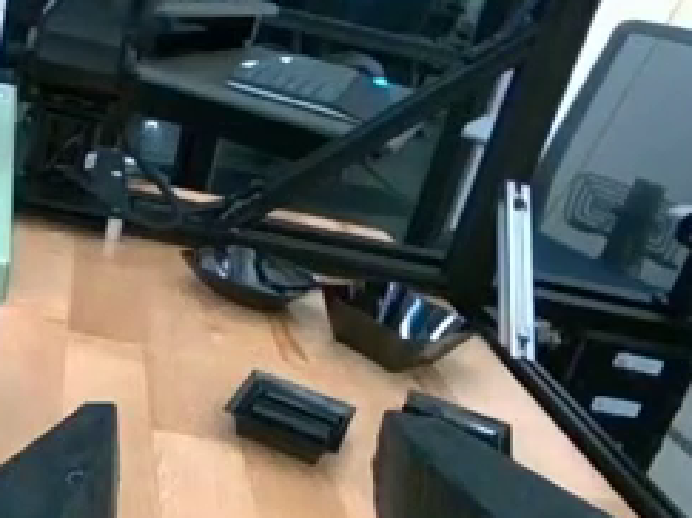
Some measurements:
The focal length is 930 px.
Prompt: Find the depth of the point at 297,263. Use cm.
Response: Estimated at 76 cm.

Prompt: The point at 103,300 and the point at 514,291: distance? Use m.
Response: I'd say 0.32 m.

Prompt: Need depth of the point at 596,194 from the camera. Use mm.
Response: About 1161 mm.

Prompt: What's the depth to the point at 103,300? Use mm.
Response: I'd estimate 598 mm.

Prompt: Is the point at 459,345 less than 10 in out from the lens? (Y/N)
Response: N

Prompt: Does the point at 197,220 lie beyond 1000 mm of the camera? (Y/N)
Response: N

